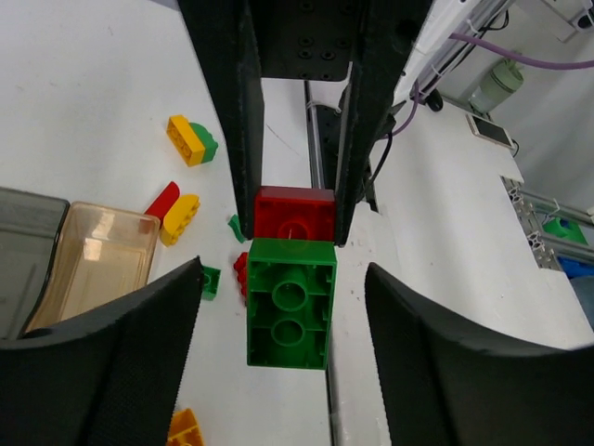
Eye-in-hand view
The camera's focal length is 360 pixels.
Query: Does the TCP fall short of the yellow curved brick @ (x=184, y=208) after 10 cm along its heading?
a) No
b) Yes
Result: b
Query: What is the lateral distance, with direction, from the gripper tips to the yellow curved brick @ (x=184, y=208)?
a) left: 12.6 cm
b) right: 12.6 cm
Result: a
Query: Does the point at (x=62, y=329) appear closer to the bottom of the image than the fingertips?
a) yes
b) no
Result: a
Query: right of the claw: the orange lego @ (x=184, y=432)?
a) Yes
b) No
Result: b
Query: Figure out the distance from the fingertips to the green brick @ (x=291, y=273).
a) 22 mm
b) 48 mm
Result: a
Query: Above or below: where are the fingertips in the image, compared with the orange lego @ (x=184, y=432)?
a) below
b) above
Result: b
